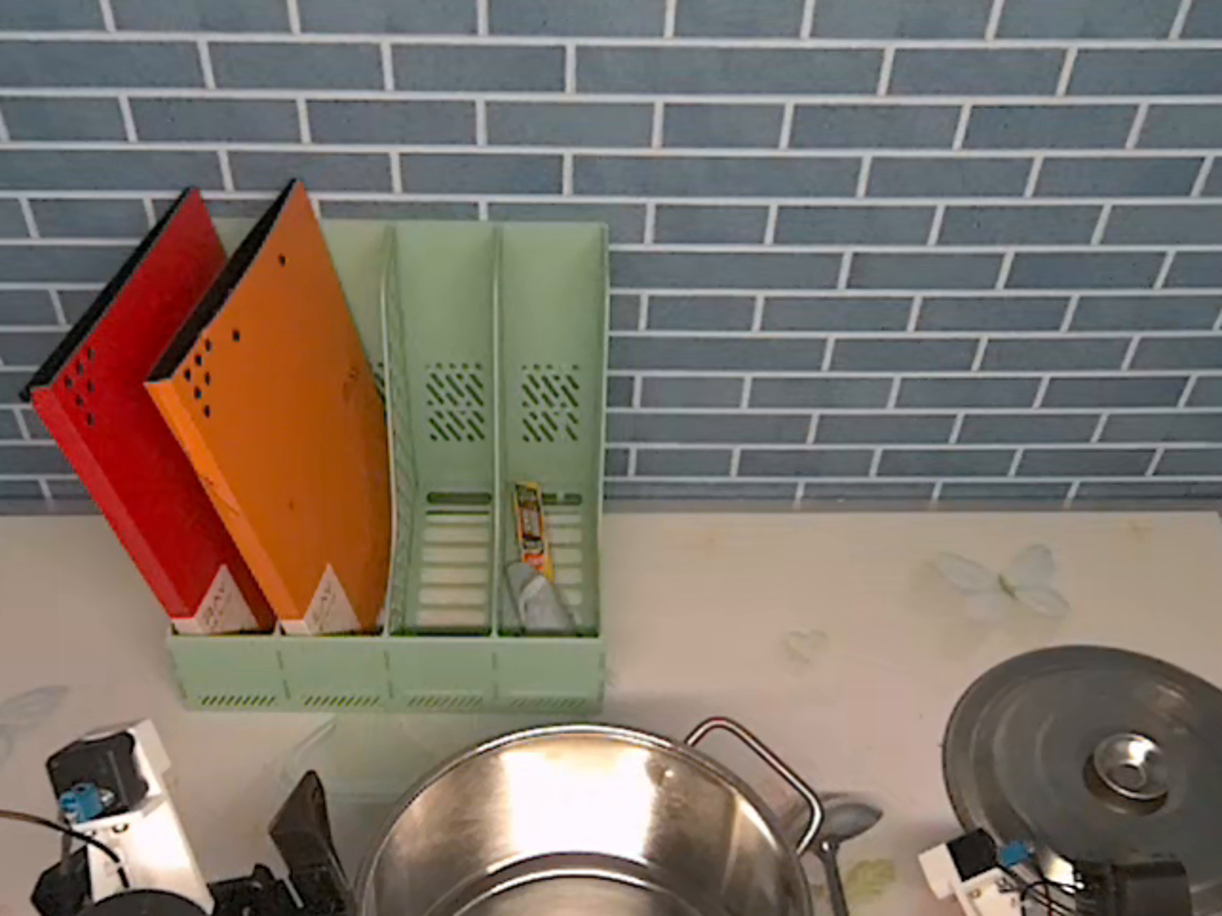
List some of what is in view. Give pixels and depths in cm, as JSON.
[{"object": "orange folder", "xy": [274, 396], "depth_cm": 90.9}, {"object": "red folder", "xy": [95, 384], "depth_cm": 90.6}, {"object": "green file organizer", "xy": [496, 350], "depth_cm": 112.5}, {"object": "small item in organizer", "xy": [542, 599], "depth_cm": 114.7}]
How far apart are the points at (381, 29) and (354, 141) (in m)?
0.09
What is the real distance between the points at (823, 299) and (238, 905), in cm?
70.4
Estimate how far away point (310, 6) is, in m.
0.92
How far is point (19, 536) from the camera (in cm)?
122.5
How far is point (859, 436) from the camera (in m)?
1.20
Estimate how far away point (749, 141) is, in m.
1.00
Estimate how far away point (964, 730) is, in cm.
108.3
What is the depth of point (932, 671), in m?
1.13
